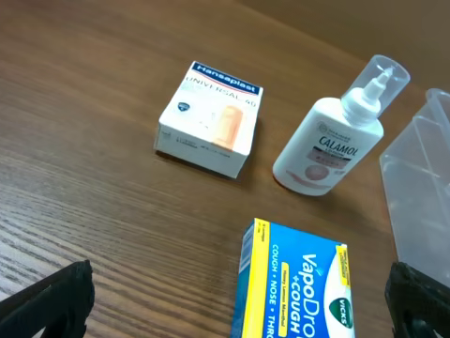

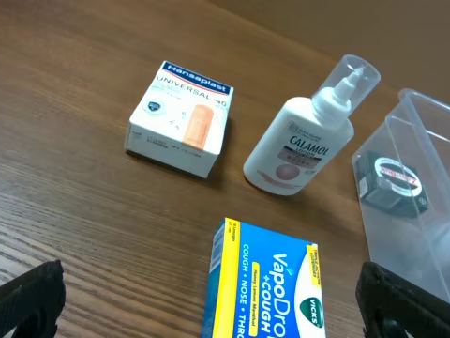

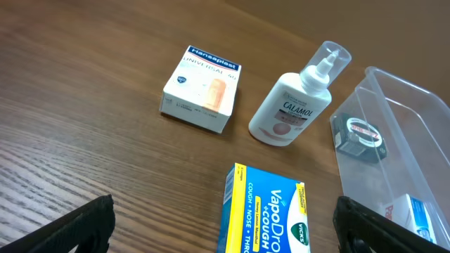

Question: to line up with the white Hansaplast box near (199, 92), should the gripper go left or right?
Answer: Left

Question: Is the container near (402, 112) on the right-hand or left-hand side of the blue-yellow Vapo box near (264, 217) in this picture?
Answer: Right

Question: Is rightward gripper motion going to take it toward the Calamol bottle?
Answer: Yes

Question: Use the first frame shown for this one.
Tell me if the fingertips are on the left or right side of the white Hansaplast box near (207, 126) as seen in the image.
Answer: Right

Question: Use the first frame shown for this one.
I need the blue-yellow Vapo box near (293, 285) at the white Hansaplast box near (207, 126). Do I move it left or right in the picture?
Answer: Left

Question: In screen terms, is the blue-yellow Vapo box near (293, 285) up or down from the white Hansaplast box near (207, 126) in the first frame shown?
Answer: Down

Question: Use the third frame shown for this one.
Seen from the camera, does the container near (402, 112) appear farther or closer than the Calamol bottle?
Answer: Farther

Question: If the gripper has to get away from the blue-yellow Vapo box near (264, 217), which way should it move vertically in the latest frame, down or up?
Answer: Up

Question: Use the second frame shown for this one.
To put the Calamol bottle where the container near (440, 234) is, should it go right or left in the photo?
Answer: Right

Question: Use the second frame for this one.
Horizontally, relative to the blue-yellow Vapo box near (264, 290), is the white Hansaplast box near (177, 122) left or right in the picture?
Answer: Left

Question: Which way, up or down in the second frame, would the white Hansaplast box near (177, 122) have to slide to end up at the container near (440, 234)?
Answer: Down

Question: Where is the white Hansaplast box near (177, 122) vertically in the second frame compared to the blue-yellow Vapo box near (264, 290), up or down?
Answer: Up

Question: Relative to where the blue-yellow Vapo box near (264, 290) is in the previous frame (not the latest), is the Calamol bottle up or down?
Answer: Up

